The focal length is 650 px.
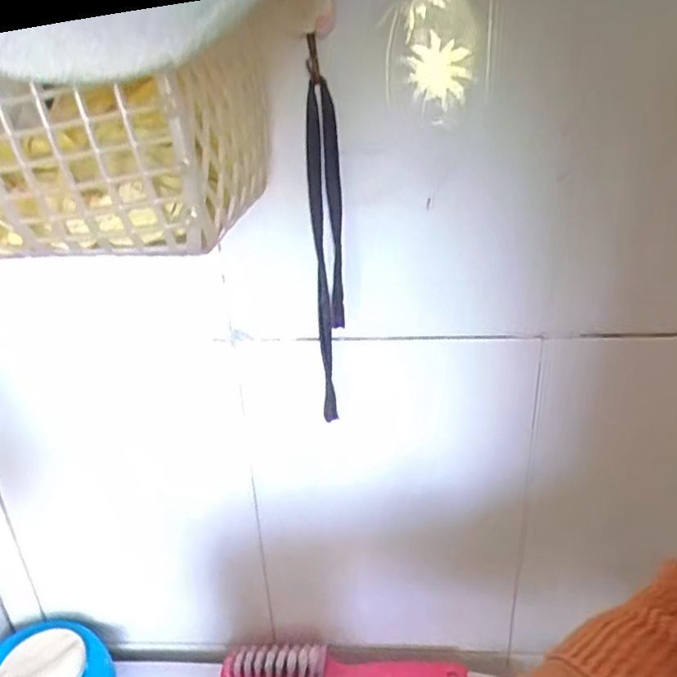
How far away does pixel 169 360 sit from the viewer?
437 millimetres

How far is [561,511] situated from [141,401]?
32.3 centimetres

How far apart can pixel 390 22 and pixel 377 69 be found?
1.18 inches

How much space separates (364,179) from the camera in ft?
1.278

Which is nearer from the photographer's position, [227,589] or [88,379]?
[88,379]

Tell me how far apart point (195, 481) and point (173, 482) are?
17 millimetres

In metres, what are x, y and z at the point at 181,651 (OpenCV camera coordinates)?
(-0.138, 0.275, 0.567)

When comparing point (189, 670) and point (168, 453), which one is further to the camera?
point (189, 670)

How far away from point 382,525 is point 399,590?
0.236 ft

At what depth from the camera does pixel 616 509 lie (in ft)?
1.600

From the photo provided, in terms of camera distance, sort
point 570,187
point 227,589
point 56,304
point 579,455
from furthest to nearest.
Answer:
1. point 227,589
2. point 579,455
3. point 56,304
4. point 570,187

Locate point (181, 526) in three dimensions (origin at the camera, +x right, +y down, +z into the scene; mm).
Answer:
(-122, 147, 504)

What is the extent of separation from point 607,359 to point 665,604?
15.8 centimetres

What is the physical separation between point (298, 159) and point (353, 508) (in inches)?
10.20

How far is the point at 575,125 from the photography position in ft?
1.011

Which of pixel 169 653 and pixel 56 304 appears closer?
pixel 56 304

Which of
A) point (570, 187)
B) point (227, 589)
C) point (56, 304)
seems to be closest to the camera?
point (570, 187)

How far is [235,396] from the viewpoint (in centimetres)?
44.1

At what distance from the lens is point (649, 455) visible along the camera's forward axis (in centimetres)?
46.1

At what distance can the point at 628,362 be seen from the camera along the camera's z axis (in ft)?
1.363

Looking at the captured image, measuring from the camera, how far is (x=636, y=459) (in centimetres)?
46.4

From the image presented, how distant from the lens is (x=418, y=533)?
1.628 ft

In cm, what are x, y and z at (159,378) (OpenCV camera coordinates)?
(-12.3, 2.8, 44.4)
